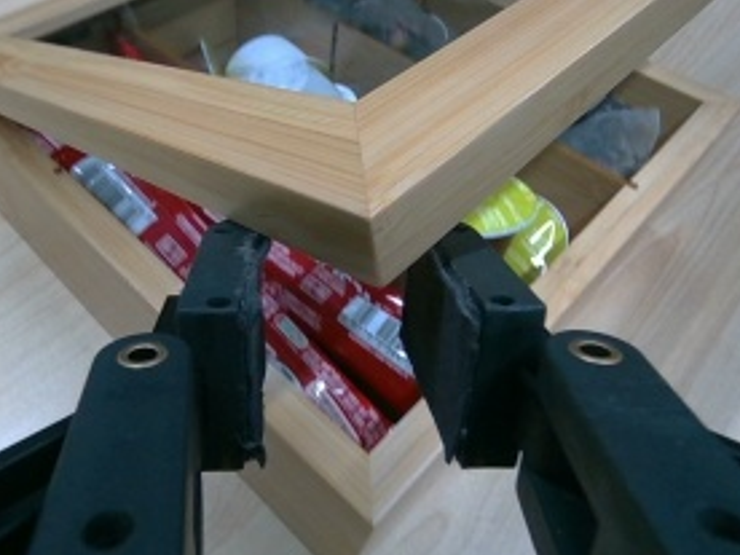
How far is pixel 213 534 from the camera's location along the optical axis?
191 millimetres

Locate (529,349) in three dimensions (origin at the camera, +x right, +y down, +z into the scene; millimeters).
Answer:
(21, 10, 81)

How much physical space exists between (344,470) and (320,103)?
0.084 metres

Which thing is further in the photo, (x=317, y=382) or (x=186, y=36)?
(x=186, y=36)

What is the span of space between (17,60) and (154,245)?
0.072 m

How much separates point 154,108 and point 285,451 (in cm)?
8.8

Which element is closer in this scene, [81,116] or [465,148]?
[465,148]

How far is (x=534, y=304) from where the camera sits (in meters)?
0.080

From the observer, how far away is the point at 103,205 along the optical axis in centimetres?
17.9

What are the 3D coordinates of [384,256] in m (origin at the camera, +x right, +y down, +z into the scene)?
(0.002, -0.003, 0.085)

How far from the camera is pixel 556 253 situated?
0.208 metres

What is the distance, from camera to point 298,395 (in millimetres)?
147

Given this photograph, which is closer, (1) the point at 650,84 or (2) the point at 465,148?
(2) the point at 465,148

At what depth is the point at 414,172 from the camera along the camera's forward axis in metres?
0.087

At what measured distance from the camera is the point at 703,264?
30.1 cm

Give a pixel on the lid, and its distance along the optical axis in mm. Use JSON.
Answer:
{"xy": [360, 156], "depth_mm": 91}

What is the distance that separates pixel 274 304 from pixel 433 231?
0.339 ft

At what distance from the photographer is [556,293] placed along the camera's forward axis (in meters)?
0.180
